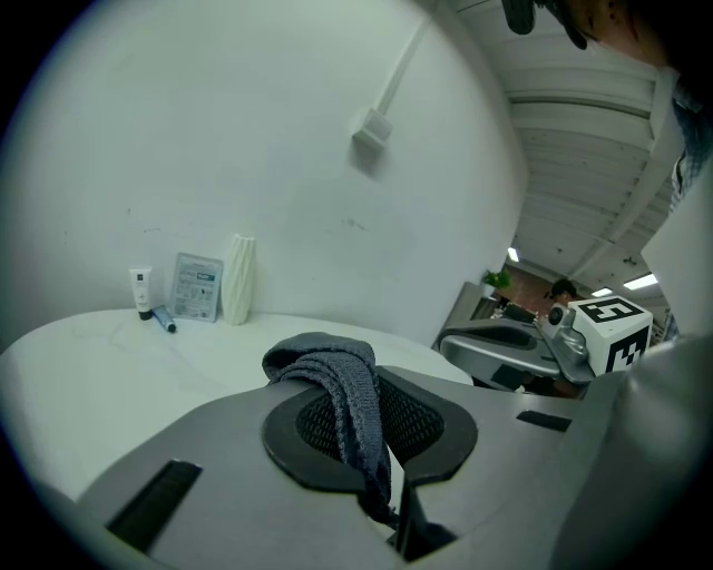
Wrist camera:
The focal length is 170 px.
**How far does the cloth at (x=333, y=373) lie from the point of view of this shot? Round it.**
That's 8 cm.

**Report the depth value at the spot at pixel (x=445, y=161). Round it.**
The depth is 56 cm.

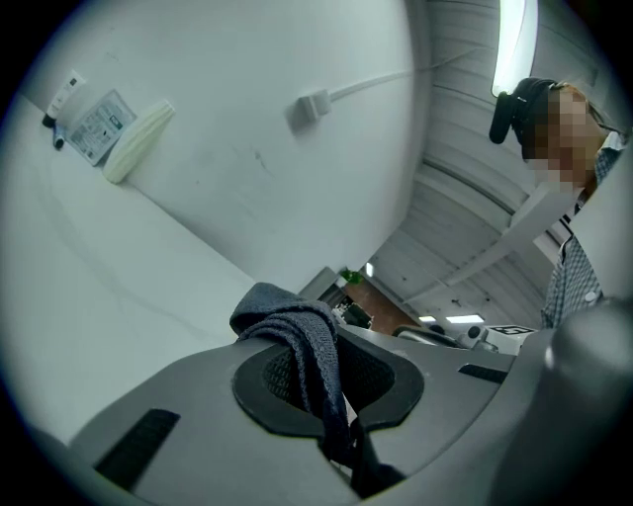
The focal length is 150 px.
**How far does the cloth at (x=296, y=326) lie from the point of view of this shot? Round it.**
That's 8 cm.

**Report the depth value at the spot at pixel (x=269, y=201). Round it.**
The depth is 55 cm.

